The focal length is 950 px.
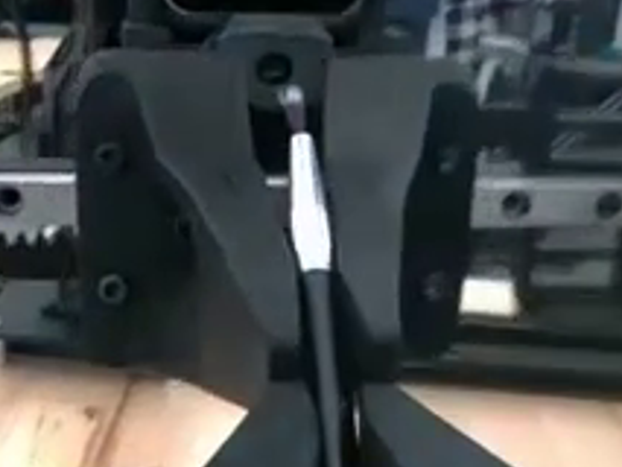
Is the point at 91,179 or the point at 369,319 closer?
the point at 369,319

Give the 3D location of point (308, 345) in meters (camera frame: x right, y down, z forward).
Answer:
(-0.001, 0.014, 0.116)

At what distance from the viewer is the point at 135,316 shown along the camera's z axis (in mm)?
168

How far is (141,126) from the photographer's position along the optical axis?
15.9cm

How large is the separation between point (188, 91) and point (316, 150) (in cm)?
2.4

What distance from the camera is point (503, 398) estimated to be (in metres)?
0.535

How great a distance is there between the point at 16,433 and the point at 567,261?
0.326m

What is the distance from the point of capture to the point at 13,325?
20.67 inches

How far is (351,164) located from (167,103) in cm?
3.3

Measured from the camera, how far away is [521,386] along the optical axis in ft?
1.809

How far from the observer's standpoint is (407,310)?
181 millimetres

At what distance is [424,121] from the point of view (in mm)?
170

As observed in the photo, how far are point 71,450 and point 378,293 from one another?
350mm

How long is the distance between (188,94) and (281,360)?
0.066 meters

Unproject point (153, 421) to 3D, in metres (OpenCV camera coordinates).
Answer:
(-0.081, 0.096, 0.475)

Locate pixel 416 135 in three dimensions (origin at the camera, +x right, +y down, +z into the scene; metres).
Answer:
(0.018, -0.017, 0.166)

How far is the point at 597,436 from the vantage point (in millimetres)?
505

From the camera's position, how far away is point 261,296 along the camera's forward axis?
0.396ft

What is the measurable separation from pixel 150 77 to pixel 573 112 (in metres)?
0.091
